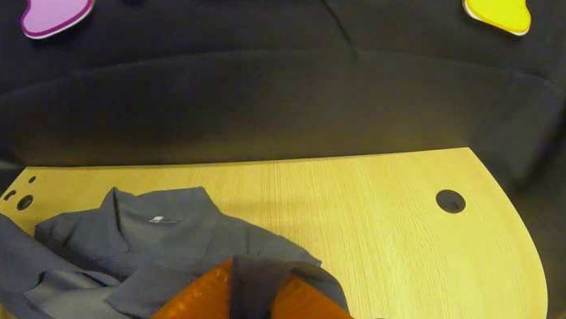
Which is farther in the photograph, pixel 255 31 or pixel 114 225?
pixel 114 225

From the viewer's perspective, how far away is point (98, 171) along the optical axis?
455mm

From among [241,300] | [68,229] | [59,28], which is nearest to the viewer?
[241,300]

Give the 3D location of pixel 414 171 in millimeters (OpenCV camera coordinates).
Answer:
(234, 26, 418)

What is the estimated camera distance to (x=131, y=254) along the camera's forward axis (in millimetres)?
292

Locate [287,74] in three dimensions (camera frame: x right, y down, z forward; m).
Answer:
(0.008, -0.112, 0.289)

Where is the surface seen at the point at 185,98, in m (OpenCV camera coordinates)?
(-0.124, -0.089, 0.309)

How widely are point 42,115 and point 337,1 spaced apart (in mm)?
479

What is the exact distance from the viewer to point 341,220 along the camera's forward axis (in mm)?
353

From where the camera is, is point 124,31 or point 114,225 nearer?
point 124,31

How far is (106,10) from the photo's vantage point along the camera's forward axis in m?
0.18

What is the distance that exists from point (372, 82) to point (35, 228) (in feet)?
1.97

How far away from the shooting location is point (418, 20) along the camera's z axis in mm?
223

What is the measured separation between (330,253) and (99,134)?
1.356 ft

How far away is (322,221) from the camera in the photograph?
0.35 m

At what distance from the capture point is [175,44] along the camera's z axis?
0.24 metres

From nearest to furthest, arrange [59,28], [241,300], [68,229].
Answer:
[241,300] → [59,28] → [68,229]

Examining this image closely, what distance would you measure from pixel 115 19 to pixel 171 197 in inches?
11.88

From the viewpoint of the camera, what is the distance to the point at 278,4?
0.689 feet

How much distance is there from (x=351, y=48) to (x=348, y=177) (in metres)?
0.24

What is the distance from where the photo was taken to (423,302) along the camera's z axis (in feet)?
0.76

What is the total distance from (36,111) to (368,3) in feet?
1.69

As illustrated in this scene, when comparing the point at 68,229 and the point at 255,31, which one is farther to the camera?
the point at 68,229
